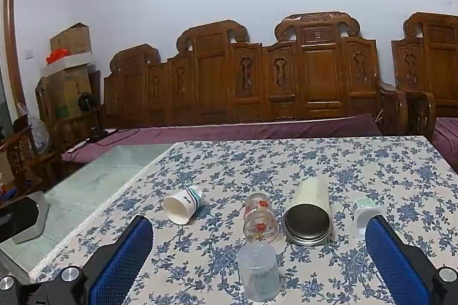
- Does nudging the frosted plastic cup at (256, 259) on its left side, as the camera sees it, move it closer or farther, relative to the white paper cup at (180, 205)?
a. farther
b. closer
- a.
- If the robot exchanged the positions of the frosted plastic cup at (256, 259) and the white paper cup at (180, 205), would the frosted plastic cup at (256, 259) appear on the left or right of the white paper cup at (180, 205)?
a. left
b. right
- a.
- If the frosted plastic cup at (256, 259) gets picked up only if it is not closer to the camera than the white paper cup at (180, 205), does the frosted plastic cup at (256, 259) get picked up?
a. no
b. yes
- a.
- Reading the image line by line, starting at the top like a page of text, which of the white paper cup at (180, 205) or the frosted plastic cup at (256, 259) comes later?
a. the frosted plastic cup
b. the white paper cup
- a.
